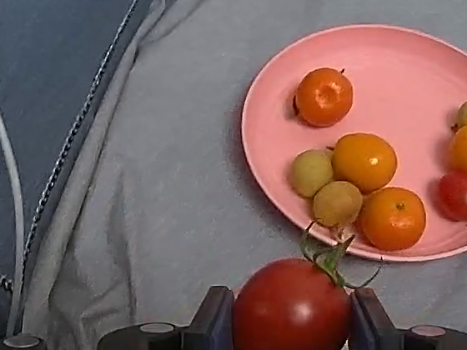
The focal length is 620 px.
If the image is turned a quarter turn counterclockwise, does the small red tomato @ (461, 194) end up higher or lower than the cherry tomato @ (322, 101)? Higher
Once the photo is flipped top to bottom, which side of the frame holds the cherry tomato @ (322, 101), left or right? Right
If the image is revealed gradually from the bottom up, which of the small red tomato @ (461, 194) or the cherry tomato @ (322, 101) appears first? The small red tomato
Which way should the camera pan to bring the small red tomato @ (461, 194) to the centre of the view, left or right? Right
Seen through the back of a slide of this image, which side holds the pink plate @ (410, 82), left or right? Left
